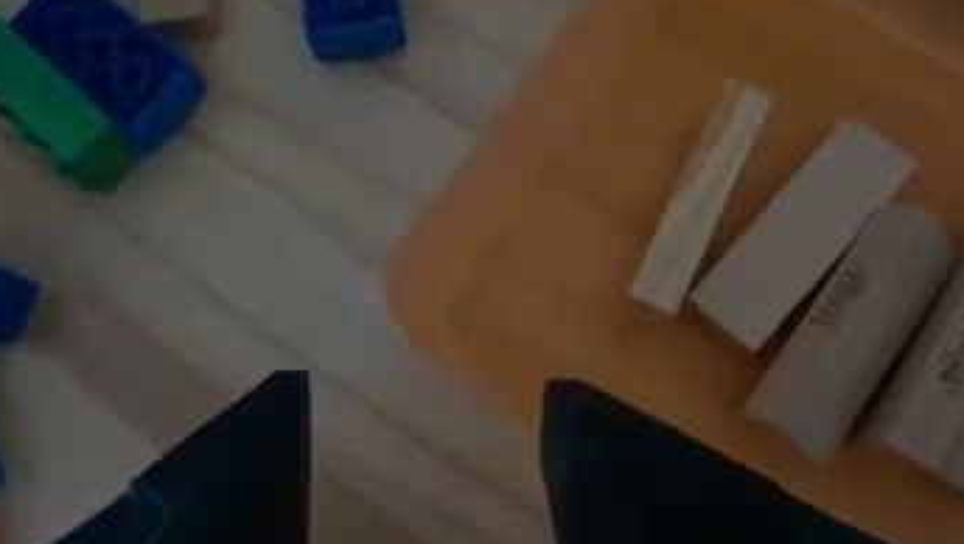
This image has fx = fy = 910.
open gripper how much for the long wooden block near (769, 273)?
Roughly 2.4 centimeters.
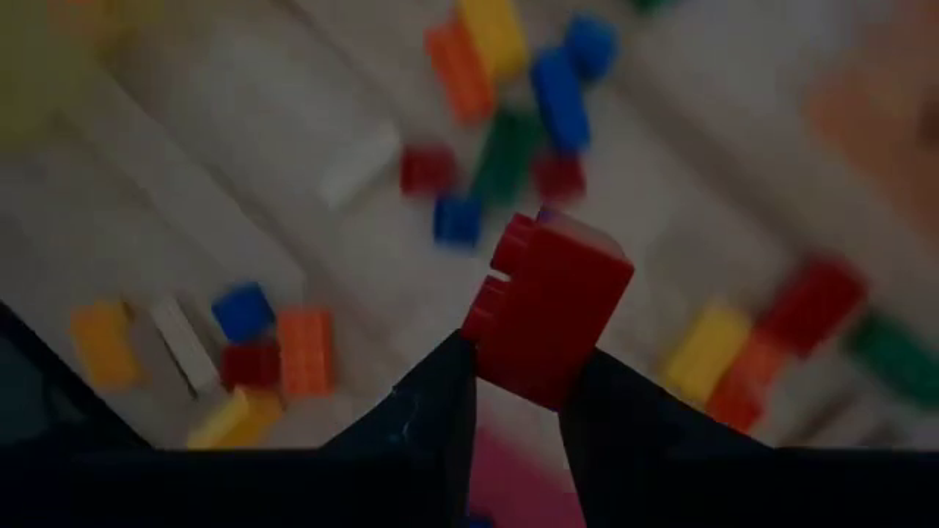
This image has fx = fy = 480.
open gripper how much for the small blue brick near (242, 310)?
Roughly 3.9 centimeters.
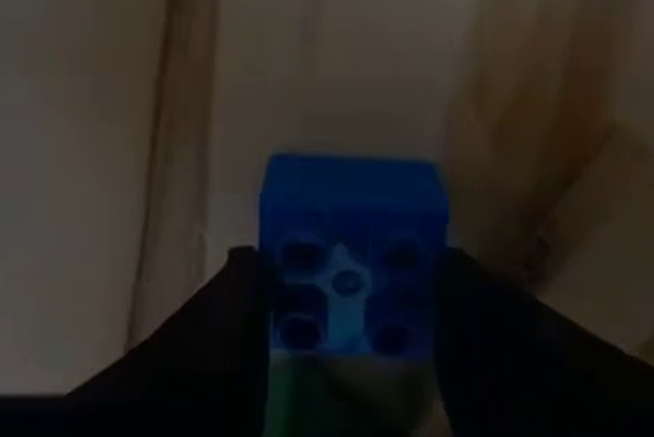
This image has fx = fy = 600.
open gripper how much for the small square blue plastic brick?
Roughly 2.9 centimeters.
